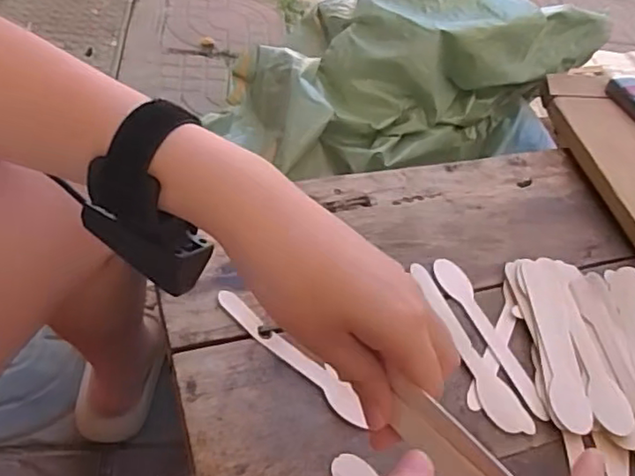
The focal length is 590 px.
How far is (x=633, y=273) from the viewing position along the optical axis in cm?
53.4

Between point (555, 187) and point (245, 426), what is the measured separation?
42.6cm

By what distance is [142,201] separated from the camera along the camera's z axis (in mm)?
288

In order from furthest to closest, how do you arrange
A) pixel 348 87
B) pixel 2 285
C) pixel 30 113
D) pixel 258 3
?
pixel 258 3, pixel 348 87, pixel 2 285, pixel 30 113

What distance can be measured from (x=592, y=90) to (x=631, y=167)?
0.470 ft

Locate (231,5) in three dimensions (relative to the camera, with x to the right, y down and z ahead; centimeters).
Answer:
(-23.4, -63.2, 161.0)

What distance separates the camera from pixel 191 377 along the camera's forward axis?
0.413 metres

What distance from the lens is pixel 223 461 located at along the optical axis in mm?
377

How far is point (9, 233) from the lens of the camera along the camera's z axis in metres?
0.413

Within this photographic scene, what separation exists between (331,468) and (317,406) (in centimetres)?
4.4

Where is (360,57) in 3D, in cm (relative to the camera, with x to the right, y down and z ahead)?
(4.9, -20.6, 67.9)

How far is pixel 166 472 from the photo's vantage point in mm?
762

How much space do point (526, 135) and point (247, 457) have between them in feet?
2.009

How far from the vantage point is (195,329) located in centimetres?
44.3

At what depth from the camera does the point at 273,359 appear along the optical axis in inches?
17.17

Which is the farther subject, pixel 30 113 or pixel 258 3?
pixel 258 3

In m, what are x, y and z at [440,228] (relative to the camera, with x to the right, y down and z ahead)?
(0.117, -0.009, 0.564)

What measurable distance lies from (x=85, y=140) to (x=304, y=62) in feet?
1.443

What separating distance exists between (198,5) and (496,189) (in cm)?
124.5

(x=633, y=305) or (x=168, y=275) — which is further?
(x=633, y=305)

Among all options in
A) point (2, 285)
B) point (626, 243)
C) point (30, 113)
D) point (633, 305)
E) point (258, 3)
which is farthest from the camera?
point (258, 3)

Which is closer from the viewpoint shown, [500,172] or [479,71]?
[500,172]

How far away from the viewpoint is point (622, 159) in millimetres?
636
